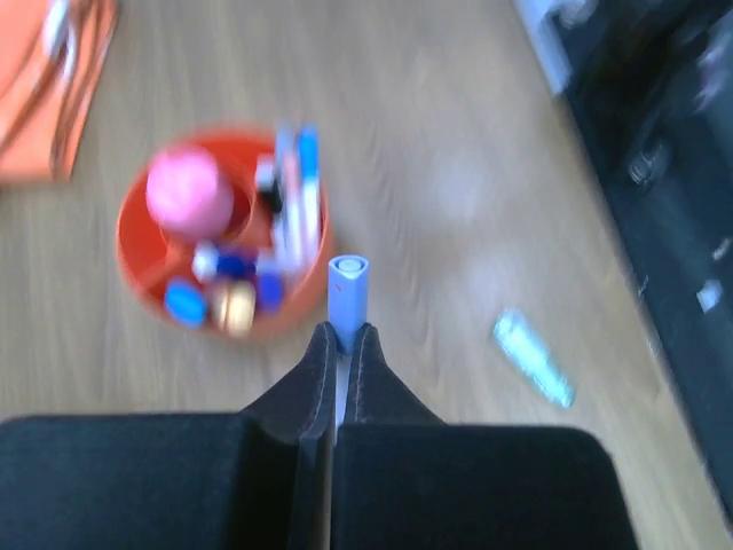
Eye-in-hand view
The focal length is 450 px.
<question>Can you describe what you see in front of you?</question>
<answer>My dark gripper is holding a slim, pale blue object above a wood-look surface. Nearby there is a round red-orange container with pens and a pink item in it, and a small light teal object lies to the right. An orange item is in the top left corner, and a dark area with blurry items runs along the right side.</answer>
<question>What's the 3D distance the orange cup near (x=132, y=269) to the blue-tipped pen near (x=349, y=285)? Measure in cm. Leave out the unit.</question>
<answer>24.6</answer>
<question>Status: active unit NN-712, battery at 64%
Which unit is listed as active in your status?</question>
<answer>NN-712</answer>
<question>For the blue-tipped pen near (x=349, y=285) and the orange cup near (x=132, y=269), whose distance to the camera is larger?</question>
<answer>orange cup</answer>
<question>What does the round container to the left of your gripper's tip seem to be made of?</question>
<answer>Plastic, by the look of it</answer>
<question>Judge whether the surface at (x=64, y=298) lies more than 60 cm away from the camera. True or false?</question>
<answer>False.</answer>
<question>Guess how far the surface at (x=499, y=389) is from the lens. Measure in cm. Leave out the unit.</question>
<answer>36.9</answer>
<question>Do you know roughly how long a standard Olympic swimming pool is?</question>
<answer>50 metres</answer>
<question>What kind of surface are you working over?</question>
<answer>A brownish wood-grain surface</answer>
